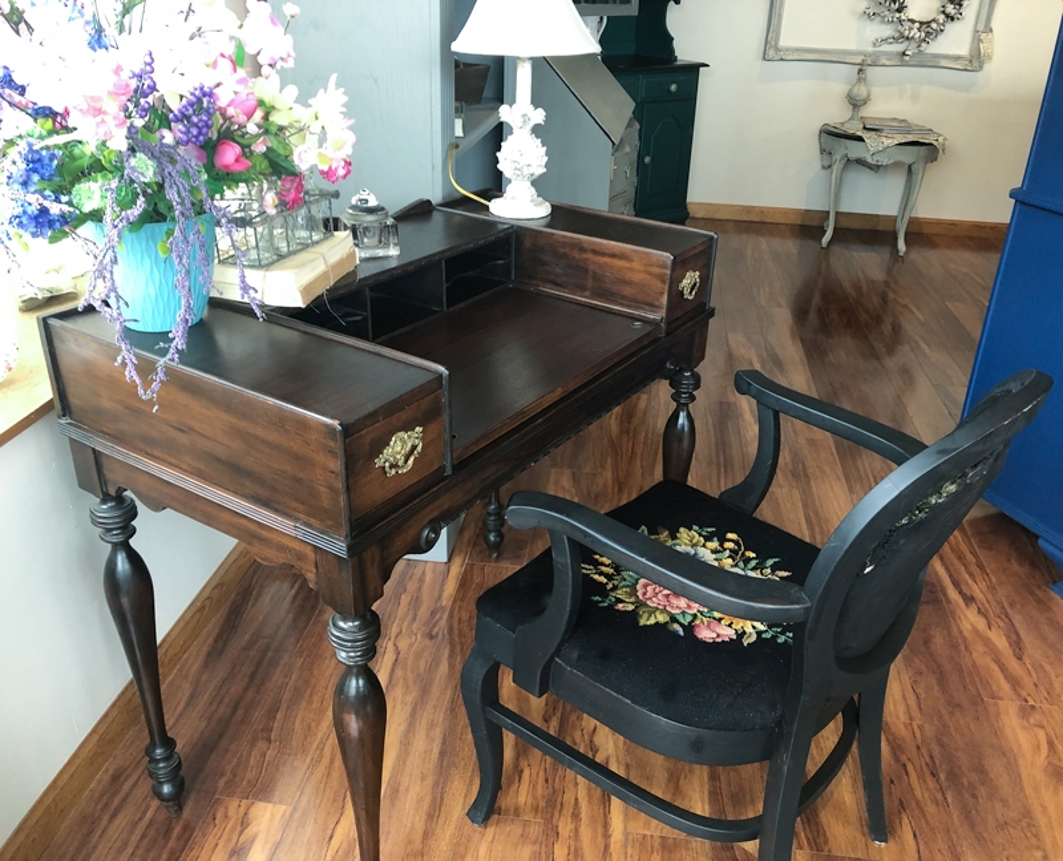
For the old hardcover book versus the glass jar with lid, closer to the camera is the old hardcover book.
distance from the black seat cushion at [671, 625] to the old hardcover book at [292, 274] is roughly 73 centimeters
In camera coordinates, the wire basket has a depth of 199 centimeters.
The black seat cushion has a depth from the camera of 200 centimeters.
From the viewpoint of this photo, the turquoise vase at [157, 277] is 182 centimeters away.
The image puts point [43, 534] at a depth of 213 centimeters.
